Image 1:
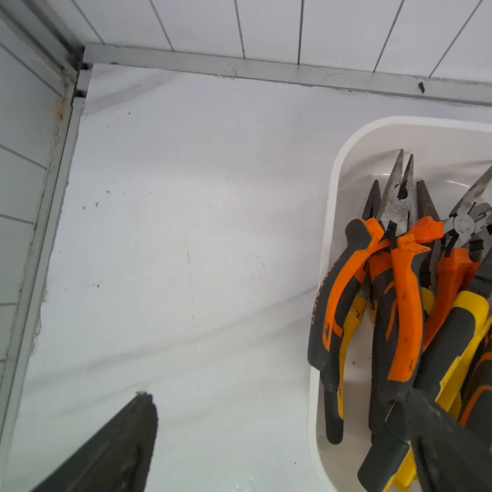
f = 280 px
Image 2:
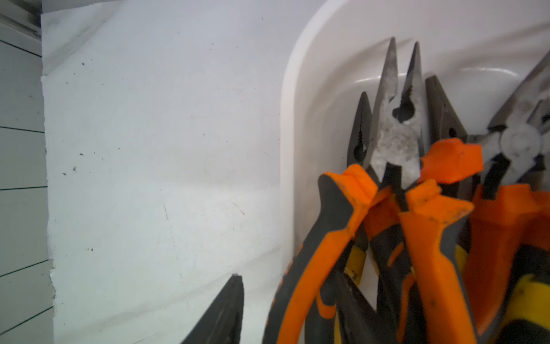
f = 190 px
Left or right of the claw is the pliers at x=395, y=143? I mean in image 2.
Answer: right
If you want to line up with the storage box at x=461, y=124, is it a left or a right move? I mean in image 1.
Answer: right
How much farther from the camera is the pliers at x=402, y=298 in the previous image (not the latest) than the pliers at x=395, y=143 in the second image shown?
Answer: 95 millimetres
